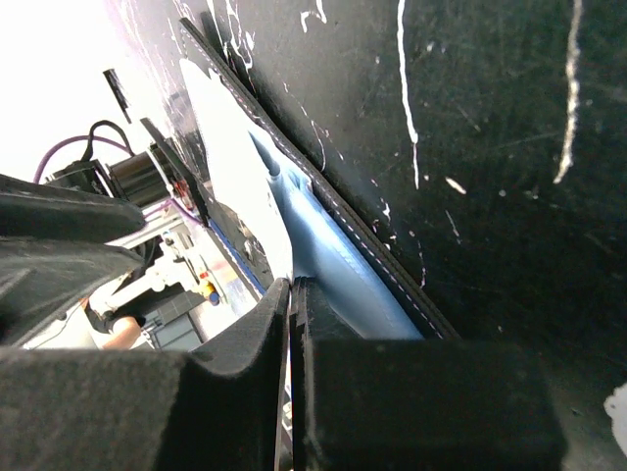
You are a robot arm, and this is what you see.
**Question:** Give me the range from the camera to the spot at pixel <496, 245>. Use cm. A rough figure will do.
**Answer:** Approximately 7 cm.

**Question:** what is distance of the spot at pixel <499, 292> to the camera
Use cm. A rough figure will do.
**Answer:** Approximately 7 cm.

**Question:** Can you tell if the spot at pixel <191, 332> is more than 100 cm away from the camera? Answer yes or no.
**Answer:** Yes.

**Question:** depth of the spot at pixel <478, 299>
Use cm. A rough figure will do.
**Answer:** Approximately 8 cm.

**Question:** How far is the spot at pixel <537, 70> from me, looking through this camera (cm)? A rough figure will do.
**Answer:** Approximately 5 cm.

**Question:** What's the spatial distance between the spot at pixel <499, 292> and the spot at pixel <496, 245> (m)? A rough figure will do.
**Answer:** Approximately 0.01 m.

